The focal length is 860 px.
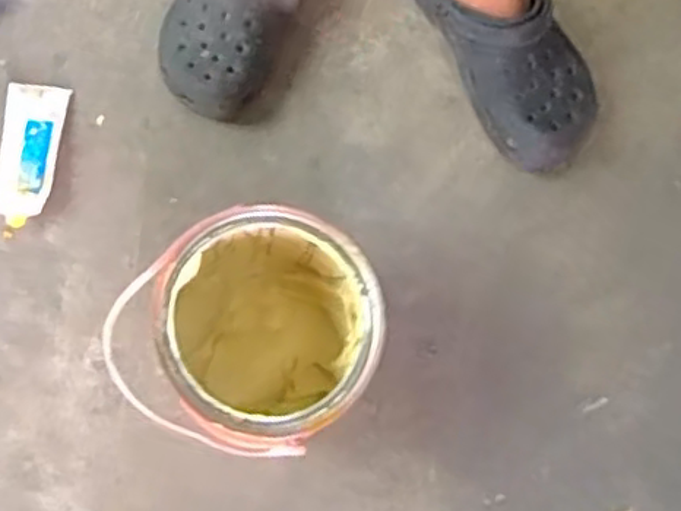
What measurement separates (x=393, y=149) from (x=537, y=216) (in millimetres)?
147

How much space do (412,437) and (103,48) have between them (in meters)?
0.459

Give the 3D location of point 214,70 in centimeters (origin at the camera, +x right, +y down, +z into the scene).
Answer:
(-11.6, -16.9, 76.7)

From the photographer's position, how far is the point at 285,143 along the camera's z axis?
31.13 inches

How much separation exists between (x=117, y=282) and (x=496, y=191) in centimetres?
35.8

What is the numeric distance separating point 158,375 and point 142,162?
194 mm

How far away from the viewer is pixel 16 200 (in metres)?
0.736

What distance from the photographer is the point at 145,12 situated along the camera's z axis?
2.708 feet

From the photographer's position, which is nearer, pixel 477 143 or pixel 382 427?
pixel 382 427

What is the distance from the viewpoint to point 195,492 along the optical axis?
2.381 ft

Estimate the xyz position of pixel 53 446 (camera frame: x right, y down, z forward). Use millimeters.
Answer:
(-239, 156, 719)

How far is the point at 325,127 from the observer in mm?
800

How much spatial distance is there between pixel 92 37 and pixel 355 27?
0.263 m

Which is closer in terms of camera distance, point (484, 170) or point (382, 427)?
point (382, 427)

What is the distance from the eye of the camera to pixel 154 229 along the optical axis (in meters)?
0.767

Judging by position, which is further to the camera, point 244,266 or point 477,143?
point 477,143

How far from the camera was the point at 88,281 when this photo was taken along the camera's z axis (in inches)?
29.49

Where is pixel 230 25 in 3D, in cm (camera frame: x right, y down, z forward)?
(-10.2, -21.3, 77.2)

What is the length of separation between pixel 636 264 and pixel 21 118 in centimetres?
58.1

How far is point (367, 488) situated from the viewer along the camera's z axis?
74.3 cm

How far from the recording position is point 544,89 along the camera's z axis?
2.627 ft
